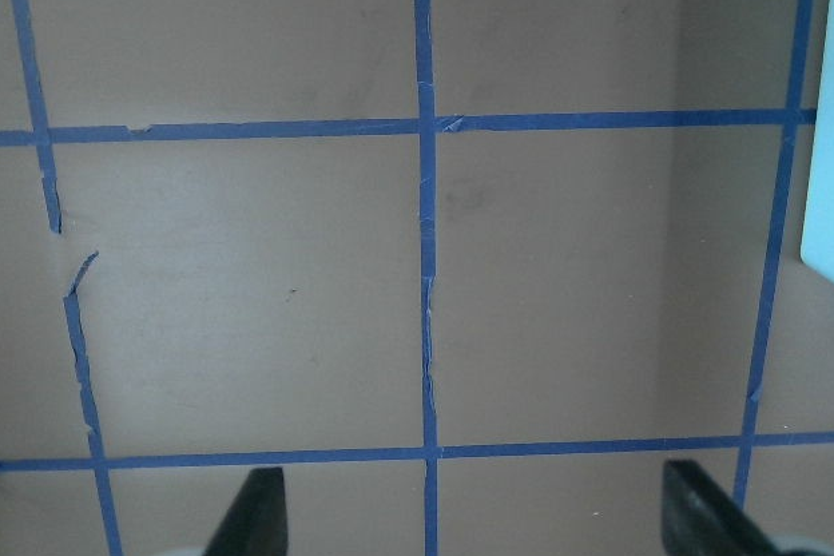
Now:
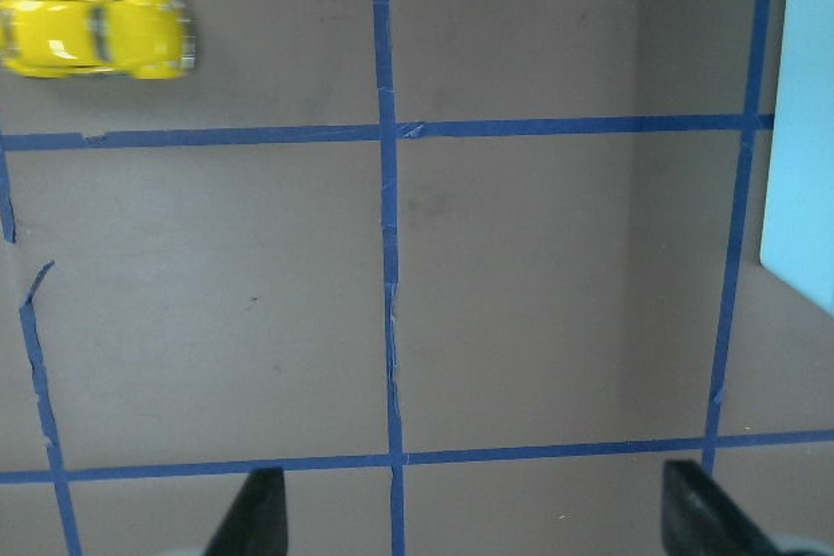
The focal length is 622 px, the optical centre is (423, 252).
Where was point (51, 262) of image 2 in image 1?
[95, 253]
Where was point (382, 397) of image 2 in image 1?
[418, 390]
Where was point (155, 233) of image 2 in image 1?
[197, 225]
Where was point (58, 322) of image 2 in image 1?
[101, 312]
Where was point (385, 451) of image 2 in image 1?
[420, 444]
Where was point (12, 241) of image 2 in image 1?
[58, 231]
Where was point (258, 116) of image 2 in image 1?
[300, 110]
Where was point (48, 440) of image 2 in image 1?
[90, 428]
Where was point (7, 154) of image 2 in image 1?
[54, 146]
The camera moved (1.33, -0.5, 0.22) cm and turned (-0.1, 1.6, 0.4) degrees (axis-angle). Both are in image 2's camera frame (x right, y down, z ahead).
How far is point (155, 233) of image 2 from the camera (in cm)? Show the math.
Same point in image 1: (197, 225)
Lens distortion: small
Without the rotation = (197, 225) rotated by (0.1, -1.6, -0.4) degrees = (177, 225)
Parallax in x = 177 - 155 = 22 px
Pixels from centre = 177 - 423 = -246 px
Depth = (focal length * move right - pixels from centre * move ahead) / parallax = (622 * 1.33 - (-246) * 0.22) / 22 = (827.26 - (-54.12)) / 22 = 881.38 / 22 = 40.1 cm
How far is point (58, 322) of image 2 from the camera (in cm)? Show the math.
Same point in image 1: (101, 312)
Lens distortion: small
Without the rotation = (101, 312) rotated by (0.1, -1.6, -0.4) degrees = (79, 314)
Parallax in x = 79 - 58 = 21 px
Pixels from centre = 79 - 423 = -344 px
Depth = (focal length * move right - pixels from centre * move ahead) / parallax = (622 * 1.33 - (-344) * 0.22) / 21 = (827.26 - (-75.68)) / 21 = 902.94 / 21 = 43.0 cm
